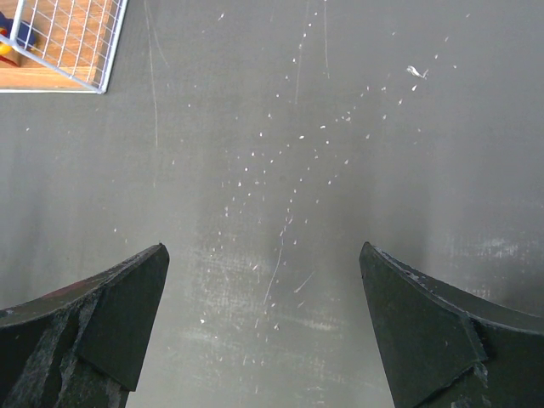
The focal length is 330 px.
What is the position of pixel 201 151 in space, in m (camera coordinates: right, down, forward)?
(-0.055, -0.043, 0.259)

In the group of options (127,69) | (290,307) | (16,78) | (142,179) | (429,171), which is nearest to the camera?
(429,171)

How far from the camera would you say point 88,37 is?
0.307 meters

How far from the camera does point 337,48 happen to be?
22.8 cm

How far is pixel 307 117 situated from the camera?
230mm

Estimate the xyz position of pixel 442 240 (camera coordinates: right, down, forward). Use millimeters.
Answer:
(98, 20, 190)

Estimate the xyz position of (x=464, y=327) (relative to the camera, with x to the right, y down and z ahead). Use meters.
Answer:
(0.042, 0.026, 0.072)

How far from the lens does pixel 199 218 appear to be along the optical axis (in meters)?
0.251

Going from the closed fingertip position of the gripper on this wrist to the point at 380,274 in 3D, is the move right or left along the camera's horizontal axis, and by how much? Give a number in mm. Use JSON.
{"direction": "right", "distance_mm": 45}

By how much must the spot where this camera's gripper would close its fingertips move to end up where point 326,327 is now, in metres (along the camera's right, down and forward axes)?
(0.038, 0.055, 0.058)

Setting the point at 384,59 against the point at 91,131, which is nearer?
the point at 384,59

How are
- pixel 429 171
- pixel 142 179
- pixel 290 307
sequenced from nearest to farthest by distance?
1. pixel 429 171
2. pixel 290 307
3. pixel 142 179

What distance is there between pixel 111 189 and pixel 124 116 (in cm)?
6.6

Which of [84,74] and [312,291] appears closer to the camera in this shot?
[312,291]

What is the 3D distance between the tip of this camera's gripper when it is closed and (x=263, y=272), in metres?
0.082

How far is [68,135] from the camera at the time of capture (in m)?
0.318

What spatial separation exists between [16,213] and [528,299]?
0.425 m

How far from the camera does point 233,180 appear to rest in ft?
0.804

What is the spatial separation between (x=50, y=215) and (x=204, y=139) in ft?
0.582

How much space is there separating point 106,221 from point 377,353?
0.236 m

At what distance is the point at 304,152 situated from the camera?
227 mm

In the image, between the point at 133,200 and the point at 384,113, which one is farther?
the point at 133,200

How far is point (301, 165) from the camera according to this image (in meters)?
0.227

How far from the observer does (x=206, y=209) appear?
250 mm

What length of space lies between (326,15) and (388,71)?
6.4 centimetres

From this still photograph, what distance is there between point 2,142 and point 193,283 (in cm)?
28.7

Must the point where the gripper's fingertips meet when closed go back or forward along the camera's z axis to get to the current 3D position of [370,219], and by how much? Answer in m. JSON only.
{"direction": "forward", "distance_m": 0.057}
